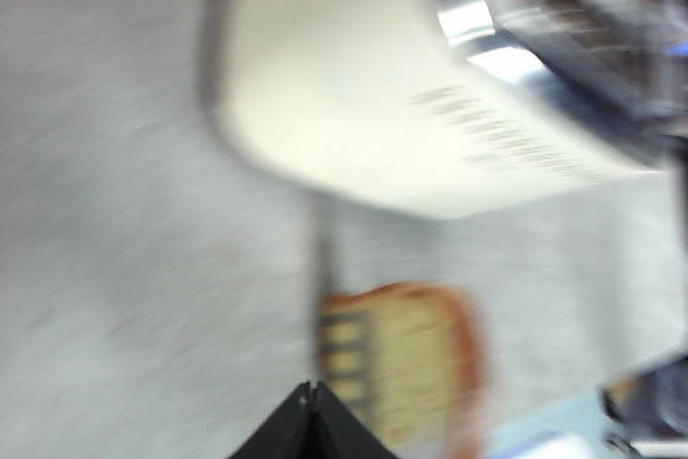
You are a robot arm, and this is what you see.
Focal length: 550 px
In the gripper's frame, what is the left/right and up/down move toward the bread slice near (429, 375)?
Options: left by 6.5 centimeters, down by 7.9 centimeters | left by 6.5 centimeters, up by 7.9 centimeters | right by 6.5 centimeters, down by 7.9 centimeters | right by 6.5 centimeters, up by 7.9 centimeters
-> right by 6.5 centimeters, down by 7.9 centimeters
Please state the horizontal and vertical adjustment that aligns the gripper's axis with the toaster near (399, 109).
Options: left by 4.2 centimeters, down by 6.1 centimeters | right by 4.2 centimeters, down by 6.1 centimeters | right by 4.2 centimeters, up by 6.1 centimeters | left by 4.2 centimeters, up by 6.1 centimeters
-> right by 4.2 centimeters, up by 6.1 centimeters
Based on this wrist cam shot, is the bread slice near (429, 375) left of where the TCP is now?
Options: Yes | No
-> No
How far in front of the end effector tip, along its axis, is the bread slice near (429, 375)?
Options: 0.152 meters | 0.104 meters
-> 0.152 meters
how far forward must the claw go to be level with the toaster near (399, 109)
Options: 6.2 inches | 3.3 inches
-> 6.2 inches
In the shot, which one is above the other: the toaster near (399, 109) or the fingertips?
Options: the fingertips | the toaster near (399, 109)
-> the toaster near (399, 109)
